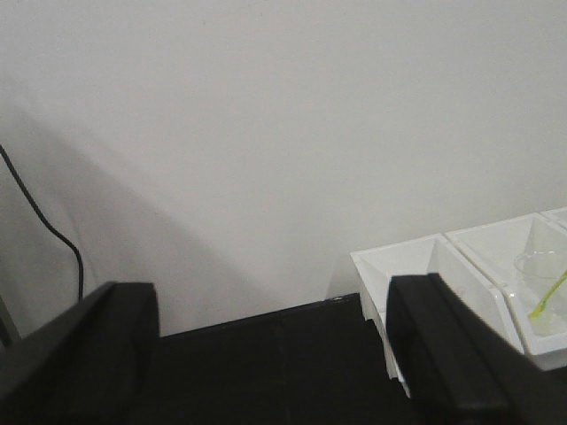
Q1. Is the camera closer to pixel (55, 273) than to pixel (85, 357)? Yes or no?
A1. no

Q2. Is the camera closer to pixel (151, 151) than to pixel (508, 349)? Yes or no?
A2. no

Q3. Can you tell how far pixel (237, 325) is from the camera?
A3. approx. 81.3 cm

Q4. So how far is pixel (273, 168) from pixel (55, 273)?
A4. approx. 43.0 cm

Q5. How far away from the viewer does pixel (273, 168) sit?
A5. approx. 74.5 cm

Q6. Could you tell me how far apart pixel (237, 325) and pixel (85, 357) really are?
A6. approx. 75.9 cm

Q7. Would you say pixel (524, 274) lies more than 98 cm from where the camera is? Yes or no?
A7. no

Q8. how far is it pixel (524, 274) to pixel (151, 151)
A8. approx. 64.7 cm

